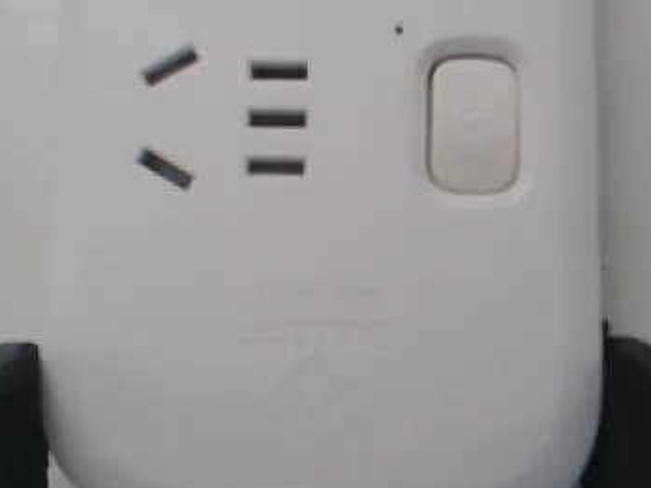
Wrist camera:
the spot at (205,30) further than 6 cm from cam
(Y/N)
Y
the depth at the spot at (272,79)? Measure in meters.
0.116 m.
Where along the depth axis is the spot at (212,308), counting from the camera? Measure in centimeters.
That's 11.3 cm.
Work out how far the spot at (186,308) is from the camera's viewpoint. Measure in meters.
That's 0.113 m.
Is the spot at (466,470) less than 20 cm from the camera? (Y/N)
Y
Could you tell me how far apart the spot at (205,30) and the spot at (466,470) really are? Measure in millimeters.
63 mm or so.
